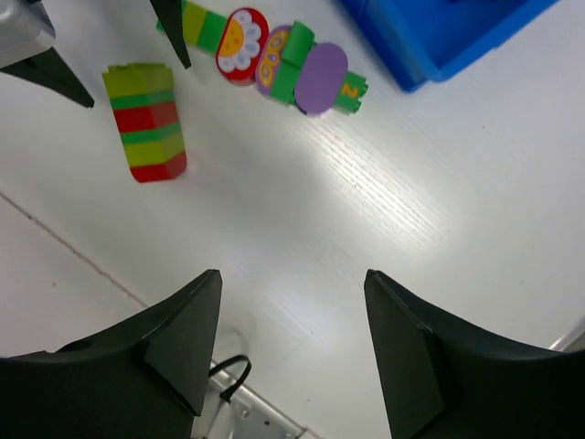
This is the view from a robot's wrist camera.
Could you estimate how far the spot at (0,180) is from the camera?
Options: 226 mm | 373 mm | 614 mm
373 mm
what depth is the spot at (430,186) at
Options: 368 mm | 536 mm | 780 mm
368 mm
What's the distance from my viewpoint to the spot at (528,38)?
Options: 123 mm | 242 mm | 339 mm | 173 mm
339 mm
What's the depth to the spot at (38,343)?
Options: 277 mm | 403 mm
403 mm
How far into the scene is the spot at (548,222), counting from the camera?
Options: 644 mm | 374 mm | 217 mm | 126 mm
374 mm
So how far away from us is the spot at (486,346) in this picture?
Options: 33 mm | 69 mm
69 mm
What is the distance between the camera and the spot at (157,401)?
Options: 48 mm | 79 mm
79 mm
need distance the spot at (548,222) to the spot at (528,38)
Options: 115 mm | 184 mm | 72 mm | 293 mm
184 mm
